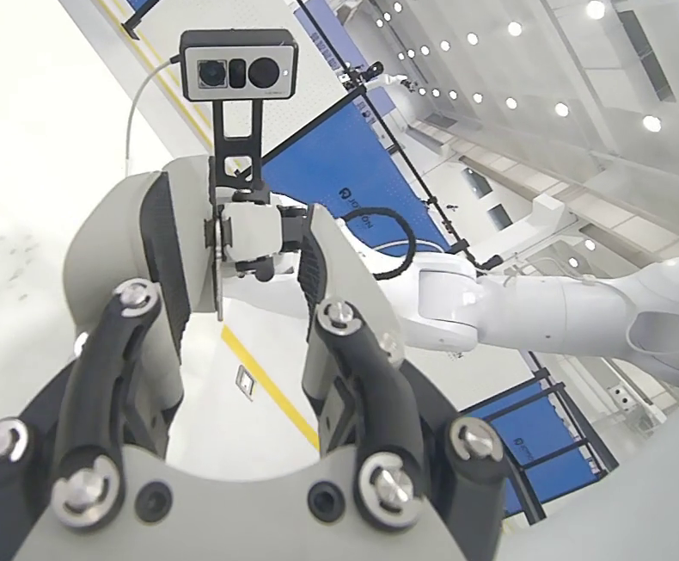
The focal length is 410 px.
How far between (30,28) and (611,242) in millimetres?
7212

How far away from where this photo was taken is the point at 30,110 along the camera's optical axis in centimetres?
36.8

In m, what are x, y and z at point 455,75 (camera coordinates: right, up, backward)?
(2.077, 3.621, -7.344)

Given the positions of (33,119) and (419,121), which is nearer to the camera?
(33,119)

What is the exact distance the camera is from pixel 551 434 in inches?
144.04

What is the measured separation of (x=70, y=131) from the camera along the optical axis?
1.386ft

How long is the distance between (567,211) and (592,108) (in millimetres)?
1481

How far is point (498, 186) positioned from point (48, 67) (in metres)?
7.054

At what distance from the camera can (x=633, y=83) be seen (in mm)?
5272

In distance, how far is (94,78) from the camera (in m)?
0.529

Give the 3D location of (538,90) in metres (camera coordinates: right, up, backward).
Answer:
(3.051, 2.894, -6.553)

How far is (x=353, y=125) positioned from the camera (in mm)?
2915

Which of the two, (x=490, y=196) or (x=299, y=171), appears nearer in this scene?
(x=299, y=171)

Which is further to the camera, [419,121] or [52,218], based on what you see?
[419,121]

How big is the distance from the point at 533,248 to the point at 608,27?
2.893 metres

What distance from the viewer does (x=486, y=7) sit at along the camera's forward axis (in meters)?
6.078

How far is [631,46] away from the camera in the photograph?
5.053 m
